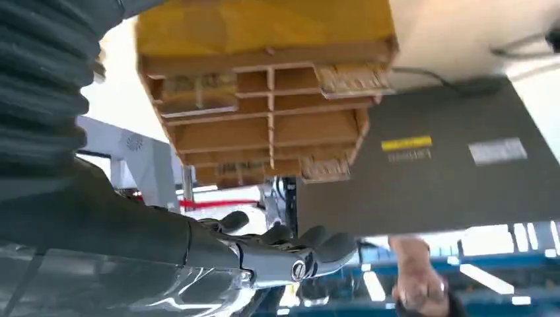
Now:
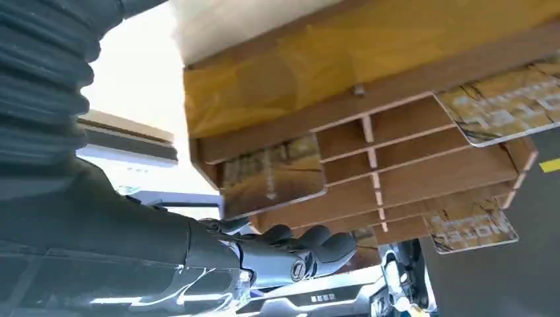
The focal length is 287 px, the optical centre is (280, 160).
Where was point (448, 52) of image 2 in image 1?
[326, 41]
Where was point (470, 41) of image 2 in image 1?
[339, 38]
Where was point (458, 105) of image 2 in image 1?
[323, 73]
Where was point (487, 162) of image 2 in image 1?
[343, 125]
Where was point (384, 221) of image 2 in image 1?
[272, 157]
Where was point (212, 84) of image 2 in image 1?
[162, 15]
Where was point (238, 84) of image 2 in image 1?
[184, 22]
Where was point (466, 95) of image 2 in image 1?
[328, 68]
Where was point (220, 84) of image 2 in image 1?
[169, 18]
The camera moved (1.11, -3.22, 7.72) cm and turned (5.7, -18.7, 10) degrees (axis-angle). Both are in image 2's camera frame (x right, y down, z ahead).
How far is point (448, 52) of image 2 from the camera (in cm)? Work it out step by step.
In image 1: (326, 41)
Lens distortion: small
Corrected for the turn = (326, 41) rotated by (-5.7, 18.7, -10) degrees = (405, 48)
Parallax in x = 405 - 448 = -43 px
Pixels from centre = 405 - 280 = 125 px
Depth = (focal length × move right - pixels from centre × move ahead) / parallax = (287 × 1.11 - 125 × 7.72) / (-43) = (318.57 - 965) / (-43) = -646.43 / (-43) = 15.0 cm
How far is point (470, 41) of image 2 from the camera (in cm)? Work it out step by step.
In image 1: (339, 38)
Lens distortion: small
Corrected for the turn = (339, 38) rotated by (-5.7, 18.7, -10) degrees = (420, 41)
Parallax in x = 420 - 470 = -50 px
Pixels from centre = 420 - 280 = 140 px
Depth = (focal length × move right - pixels from centre × move ahead) / parallax = (287 × 1.11 - 140 × 7.72) / (-50) = (318.57 - 1080.8) / (-50) = -762.23 / (-50) = 15.2 cm
